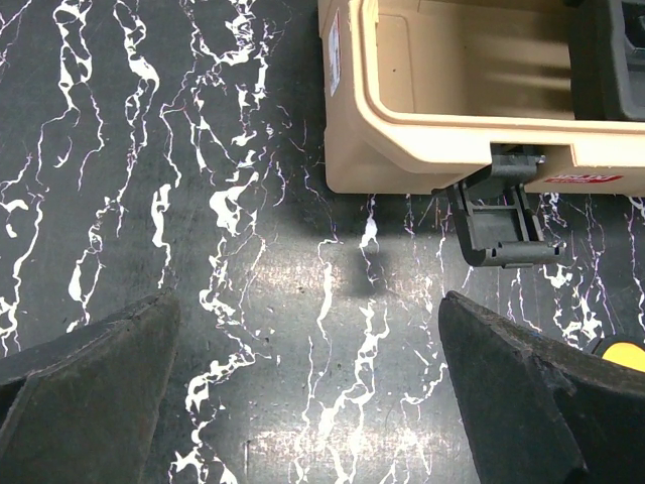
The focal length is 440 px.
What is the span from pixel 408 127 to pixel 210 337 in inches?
8.96

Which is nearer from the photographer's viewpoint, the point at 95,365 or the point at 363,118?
the point at 95,365

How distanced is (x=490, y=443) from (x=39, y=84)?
0.408m

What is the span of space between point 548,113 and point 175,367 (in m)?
0.421

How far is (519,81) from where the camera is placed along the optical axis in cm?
43.7

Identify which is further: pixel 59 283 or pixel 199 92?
pixel 199 92

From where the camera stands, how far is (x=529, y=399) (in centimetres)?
8.9

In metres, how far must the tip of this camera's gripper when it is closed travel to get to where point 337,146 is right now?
0.202

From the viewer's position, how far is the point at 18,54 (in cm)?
35.2

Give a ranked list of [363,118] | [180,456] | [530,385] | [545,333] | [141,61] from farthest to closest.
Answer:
[545,333]
[141,61]
[180,456]
[363,118]
[530,385]

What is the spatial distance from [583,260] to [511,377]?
391mm

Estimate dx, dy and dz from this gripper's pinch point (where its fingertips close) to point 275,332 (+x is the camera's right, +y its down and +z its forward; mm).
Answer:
(-34, 55, 207)

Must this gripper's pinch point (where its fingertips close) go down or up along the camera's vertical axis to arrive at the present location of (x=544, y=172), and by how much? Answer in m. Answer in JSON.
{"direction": "up", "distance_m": 0.060}

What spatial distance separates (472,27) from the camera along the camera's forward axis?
438mm

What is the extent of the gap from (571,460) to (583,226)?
0.420m

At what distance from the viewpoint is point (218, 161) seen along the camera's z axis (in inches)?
14.58

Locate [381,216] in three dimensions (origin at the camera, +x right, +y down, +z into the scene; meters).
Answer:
(0.052, -0.023, 0.391)

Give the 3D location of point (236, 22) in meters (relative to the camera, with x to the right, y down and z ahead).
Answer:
(-0.079, -0.200, 0.396)

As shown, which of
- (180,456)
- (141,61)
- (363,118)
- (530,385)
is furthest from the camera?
(141,61)

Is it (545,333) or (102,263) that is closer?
(102,263)

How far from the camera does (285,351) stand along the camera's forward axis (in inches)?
13.99

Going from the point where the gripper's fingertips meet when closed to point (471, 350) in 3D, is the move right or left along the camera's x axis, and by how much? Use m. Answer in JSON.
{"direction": "right", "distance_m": 0.046}

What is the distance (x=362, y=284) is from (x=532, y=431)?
29.1 centimetres

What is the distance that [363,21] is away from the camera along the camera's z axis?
0.216 meters

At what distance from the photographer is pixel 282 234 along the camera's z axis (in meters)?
0.371

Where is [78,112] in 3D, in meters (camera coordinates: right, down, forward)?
(-0.201, -0.107, 0.354)

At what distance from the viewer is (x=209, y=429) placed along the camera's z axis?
33.4 centimetres
